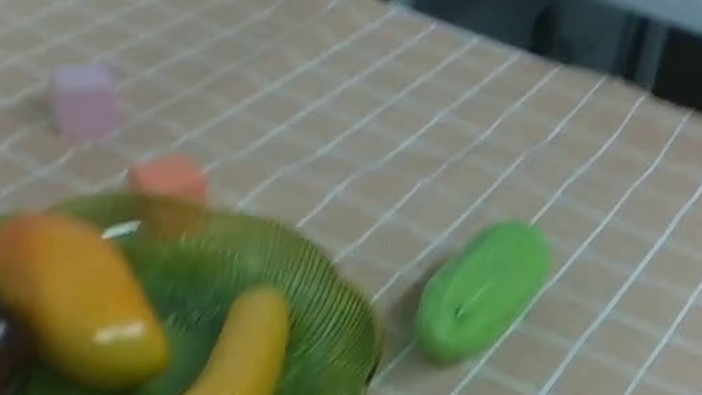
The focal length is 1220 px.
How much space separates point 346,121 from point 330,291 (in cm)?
29.5

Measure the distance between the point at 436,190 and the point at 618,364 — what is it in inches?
8.25

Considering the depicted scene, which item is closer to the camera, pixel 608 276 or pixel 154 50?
pixel 608 276

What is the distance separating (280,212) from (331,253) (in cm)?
5.6

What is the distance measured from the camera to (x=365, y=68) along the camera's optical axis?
1.021m

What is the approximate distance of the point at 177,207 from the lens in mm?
709

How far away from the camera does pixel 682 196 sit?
88.8cm

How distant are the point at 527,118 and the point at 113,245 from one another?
0.424 m

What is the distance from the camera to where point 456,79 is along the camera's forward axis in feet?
3.360

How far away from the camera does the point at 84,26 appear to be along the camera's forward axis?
3.406ft

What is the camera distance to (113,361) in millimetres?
600

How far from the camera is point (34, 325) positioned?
1.998 feet

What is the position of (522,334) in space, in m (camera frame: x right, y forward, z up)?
(0.102, 0.725, -0.082)

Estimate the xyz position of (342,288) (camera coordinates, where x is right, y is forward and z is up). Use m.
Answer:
(-0.004, 0.658, -0.049)

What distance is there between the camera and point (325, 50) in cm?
104.5

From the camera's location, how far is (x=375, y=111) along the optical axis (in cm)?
95.6

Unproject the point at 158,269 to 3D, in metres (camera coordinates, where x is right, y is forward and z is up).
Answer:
(-0.110, 0.708, -0.042)

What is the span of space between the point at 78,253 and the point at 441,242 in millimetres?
262

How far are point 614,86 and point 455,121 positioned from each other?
6.79 inches
